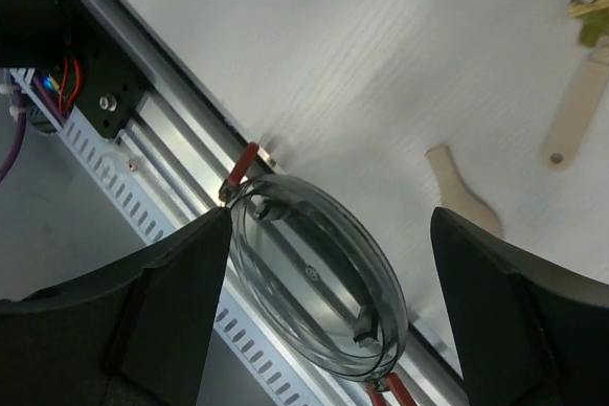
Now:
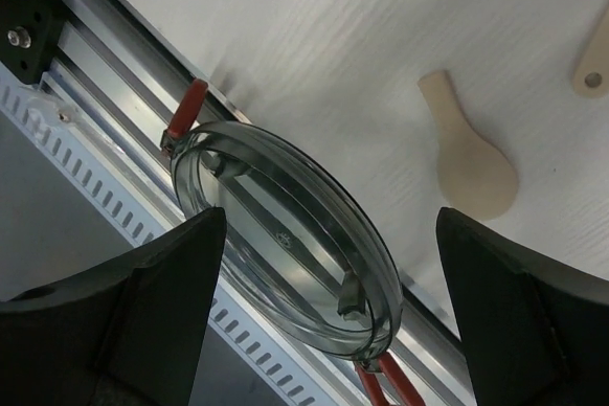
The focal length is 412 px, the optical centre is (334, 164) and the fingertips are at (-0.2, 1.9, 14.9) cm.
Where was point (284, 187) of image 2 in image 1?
[321, 226]
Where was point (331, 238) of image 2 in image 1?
[357, 270]
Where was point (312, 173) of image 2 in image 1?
[344, 218]
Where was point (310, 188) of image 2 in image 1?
[343, 230]
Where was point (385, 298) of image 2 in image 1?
[395, 322]
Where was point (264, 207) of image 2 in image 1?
[293, 248]
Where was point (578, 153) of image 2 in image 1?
[548, 212]
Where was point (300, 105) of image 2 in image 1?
[331, 166]
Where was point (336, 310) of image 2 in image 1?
[351, 337]
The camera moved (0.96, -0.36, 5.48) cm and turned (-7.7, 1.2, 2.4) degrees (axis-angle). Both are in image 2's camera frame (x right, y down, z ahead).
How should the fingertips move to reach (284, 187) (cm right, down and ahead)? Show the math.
Match in image 1: (321, 226)
Lens distortion: small
Corrected for the turn = (321, 226) rotated by (7.7, -1.2, -2.4) degrees = (314, 171)
Disparity in x = 314 - 284 = 30 px
Pixels from centre = 314 - 334 = -20 px
Depth = (focal length * move right - pixels from centre * move ahead) / disparity = (412 * 0.96 - (-20) * 5.48) / 30 = (395.52 - (-109.6)) / 30 = 505.12 / 30 = 16.8 cm
Right of the camera = (x - centre x) * depth / focal length = (284 - 334) * 16.8 / 412 = -2.0 cm
Down from the camera = (y - centre y) * depth / focal length = (187 - 164) * 16.8 / 412 = 0.9 cm
Offset = (right, down, depth) - fingertips = (-2.0, 0.9, 16.8) - (-0.2, 1.9, 14.9) = (-1.8, -1.0, 1.9) cm
Is that point where the fingertips would close? no
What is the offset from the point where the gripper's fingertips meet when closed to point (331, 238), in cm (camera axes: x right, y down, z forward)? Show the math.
Match in image 1: (357, 270)
Lens distortion: small
Corrected for the turn = (357, 270) rotated by (7.7, -1.2, -2.4) degrees = (351, 212)
Disparity in y = 212 - 238 = -26 px
Pixels from centre = 212 - 164 = 48 px
Depth = (focal length * move down - pixels from centre * move ahead) / disparity = (412 * (-0.36) - 48 * 5.48) / (-26) = (-148.32 - 263.04) / (-26) = -411.36 / (-26) = 15.8 cm
Right of the camera = (x - centre x) * depth / focal length = (331 - 334) * 15.8 / 412 = -0.1 cm
Down from the camera = (y - centre y) * depth / focal length = (238 - 164) * 15.8 / 412 = 2.8 cm
Offset = (right, down, depth) - fingertips = (-0.1, 2.8, 15.8) - (-0.2, 1.9, 14.9) = (0.1, 0.9, 0.9) cm
Is that point where the fingertips would close? maybe
